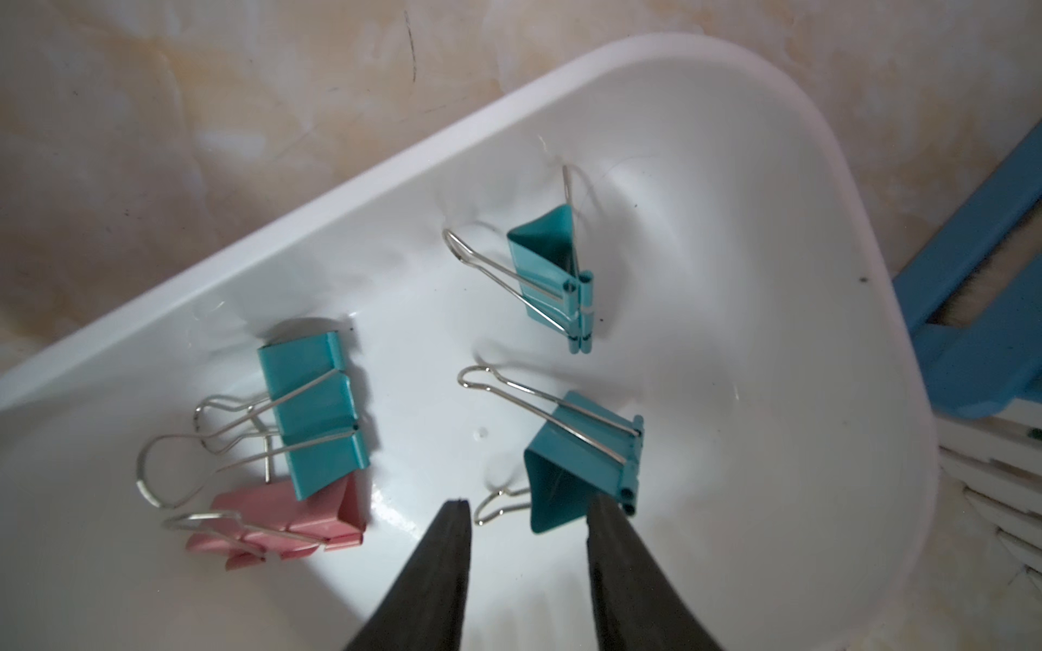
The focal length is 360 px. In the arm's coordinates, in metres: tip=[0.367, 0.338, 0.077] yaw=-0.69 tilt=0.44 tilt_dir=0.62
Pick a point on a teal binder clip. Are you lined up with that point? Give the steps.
Teal binder clip: pixel (584, 448)
Going straight down, the gripper lands at: (508, 443)
Offset right in the image ≈ 0.021 m
Offset up in the image ≈ 0.012 m
Image right, in the arm's axes = (cos(yaw), sin(yaw)) = (cos(-0.69), sin(-0.69)) = (0.771, -0.637)
Image up, in the arm's axes = (-sin(yaw), cos(yaw)) = (0.637, 0.771)
Move = offset right · image right + offset up · image up = 0.021 · (0.771, -0.637) + 0.012 · (0.637, 0.771) = (0.024, -0.004) m
Target = tip + move = (0.367, 0.338) + (0.024, -0.004) = (0.391, 0.334) m
Length of the move = √(0.024² + (-0.004)²) = 0.024 m
Lined up (within 0.02 m)? 0.024 ≥ 0.02, so no
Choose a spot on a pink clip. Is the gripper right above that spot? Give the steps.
Pink clip: pixel (258, 516)
Going straight down, the gripper lands at: (508, 443)
Offset right in the image ≈ -0.093 m
Offset up in the image ≈ -0.019 m
Image right, in the arm's axes = (cos(yaw), sin(yaw)) = (cos(-0.69), sin(-0.69)) = (0.771, -0.637)
Image up, in the arm's axes = (-sin(yaw), cos(yaw)) = (0.637, 0.771)
Move = offset right · image right + offset up · image up = -0.093 · (0.771, -0.637) + (-0.019) · (0.637, 0.771) = (-0.084, 0.045) m
Target = tip + move = (0.367, 0.338) + (-0.084, 0.045) = (0.283, 0.383) m
Length of the move = √((-0.084)² + 0.045²) = 0.095 m
Lined up (within 0.02 m)? 0.095 ≥ 0.02, so no
